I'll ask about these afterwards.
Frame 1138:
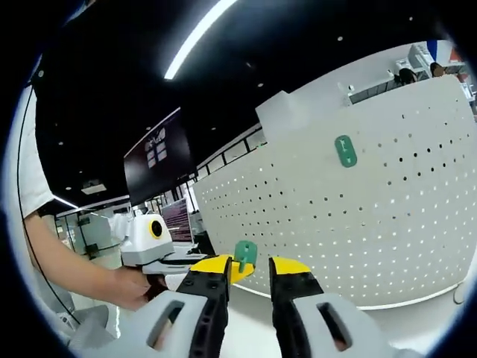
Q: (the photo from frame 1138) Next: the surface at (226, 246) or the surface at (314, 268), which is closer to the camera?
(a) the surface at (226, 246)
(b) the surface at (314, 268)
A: b
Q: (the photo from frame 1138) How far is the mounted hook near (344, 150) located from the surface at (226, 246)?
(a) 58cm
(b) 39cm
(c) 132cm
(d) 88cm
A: b
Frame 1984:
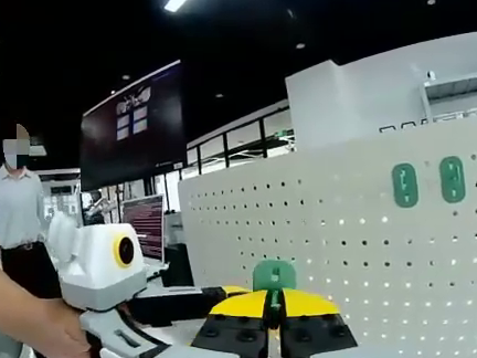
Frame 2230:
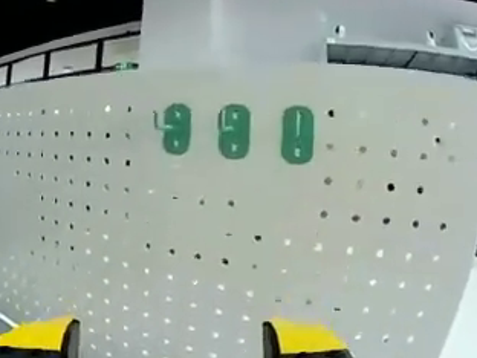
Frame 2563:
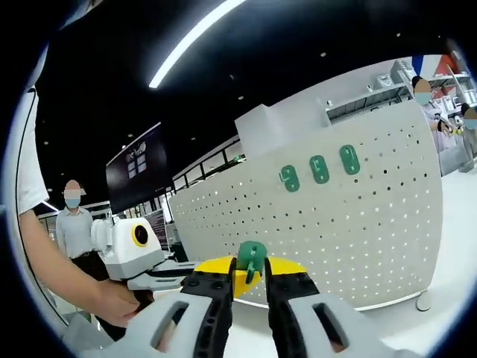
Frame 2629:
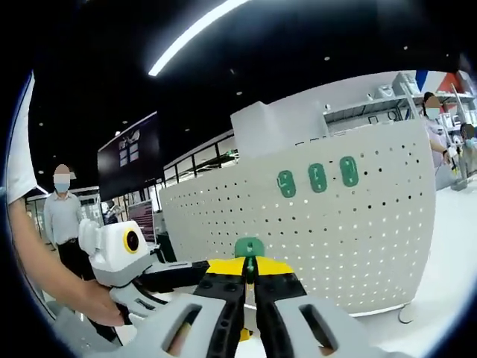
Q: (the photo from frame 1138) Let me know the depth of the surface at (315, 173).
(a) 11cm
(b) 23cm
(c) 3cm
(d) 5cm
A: b
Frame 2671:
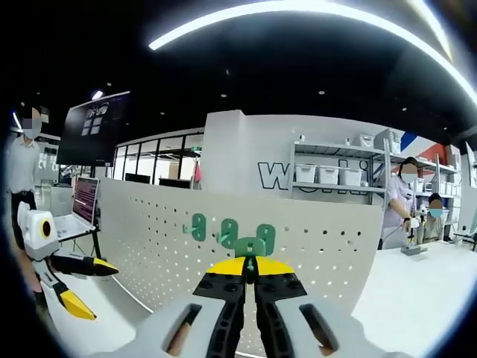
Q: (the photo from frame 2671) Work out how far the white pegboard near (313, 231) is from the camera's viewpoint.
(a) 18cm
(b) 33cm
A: a
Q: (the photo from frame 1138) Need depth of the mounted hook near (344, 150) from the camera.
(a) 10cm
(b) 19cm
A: b
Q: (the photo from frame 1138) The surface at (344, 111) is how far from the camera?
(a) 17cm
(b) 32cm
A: a
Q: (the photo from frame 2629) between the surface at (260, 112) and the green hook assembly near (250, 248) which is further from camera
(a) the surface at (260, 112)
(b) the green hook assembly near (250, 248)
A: a
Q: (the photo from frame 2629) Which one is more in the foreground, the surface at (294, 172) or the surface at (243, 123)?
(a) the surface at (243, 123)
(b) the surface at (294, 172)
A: b
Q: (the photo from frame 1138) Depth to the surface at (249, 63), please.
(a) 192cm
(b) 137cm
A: a
